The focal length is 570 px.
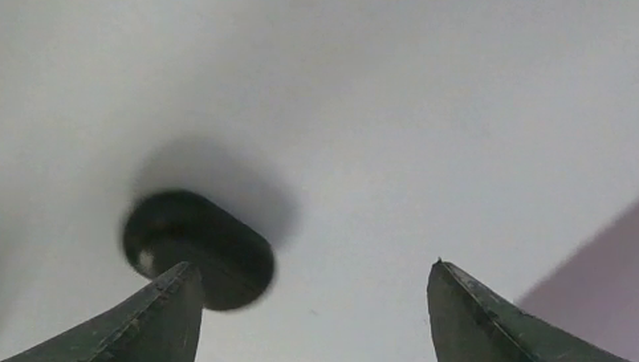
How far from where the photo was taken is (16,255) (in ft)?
0.715

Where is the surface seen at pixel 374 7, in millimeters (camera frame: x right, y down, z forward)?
(18, -57, 191)

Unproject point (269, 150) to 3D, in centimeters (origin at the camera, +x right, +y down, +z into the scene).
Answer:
(-1.9, -1.1, 21.6)

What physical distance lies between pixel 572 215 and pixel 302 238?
0.439 ft

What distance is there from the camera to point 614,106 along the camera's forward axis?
241 millimetres

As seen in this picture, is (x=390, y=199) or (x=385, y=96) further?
(x=390, y=199)

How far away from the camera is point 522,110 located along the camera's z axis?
0.759ft

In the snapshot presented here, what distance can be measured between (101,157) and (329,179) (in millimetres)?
87

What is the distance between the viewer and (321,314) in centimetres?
28.0

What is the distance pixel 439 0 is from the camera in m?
0.195

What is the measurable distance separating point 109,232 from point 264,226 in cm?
6.1

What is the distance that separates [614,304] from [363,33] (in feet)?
0.760

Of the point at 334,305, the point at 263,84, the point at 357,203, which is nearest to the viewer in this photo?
the point at 263,84

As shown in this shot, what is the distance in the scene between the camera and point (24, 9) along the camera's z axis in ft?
0.548

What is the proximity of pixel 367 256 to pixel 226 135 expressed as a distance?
0.309 ft

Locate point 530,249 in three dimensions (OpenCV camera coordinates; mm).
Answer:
(106, 35, 286)

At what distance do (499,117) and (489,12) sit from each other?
4.6 cm

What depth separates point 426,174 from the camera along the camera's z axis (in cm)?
24.0

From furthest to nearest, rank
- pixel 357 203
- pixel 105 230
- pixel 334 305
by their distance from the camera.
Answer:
pixel 334 305 → pixel 357 203 → pixel 105 230

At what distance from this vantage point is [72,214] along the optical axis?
8.38 inches

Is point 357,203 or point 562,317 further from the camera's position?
point 562,317

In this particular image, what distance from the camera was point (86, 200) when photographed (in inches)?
8.29

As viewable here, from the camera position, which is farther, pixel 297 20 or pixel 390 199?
pixel 390 199
